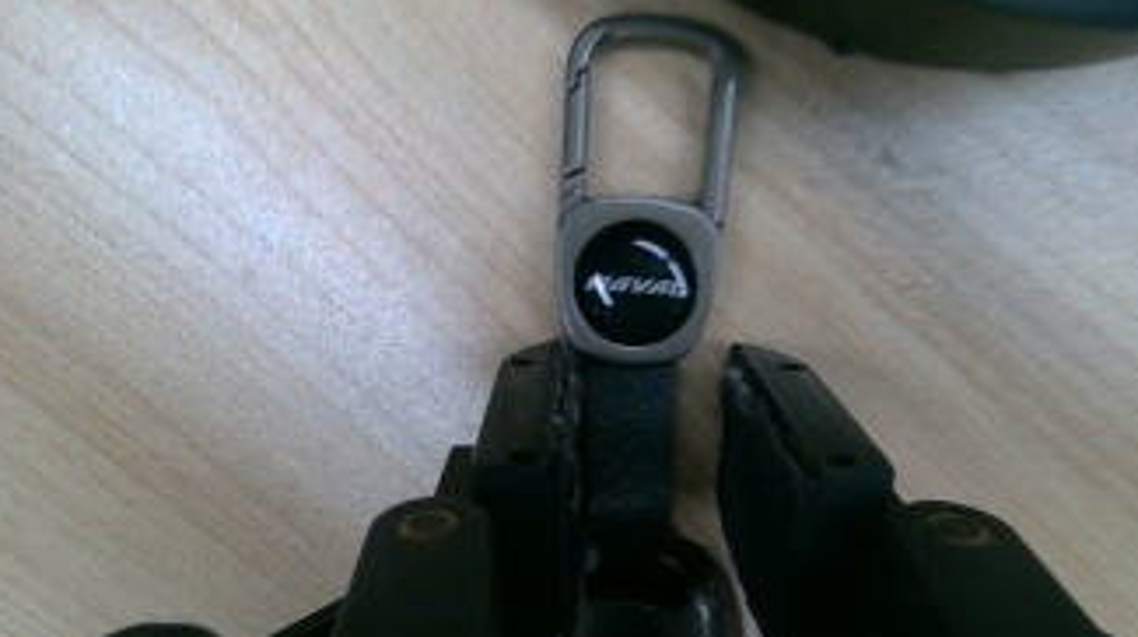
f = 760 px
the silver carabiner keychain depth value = 83 mm.
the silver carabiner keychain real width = 21 mm.
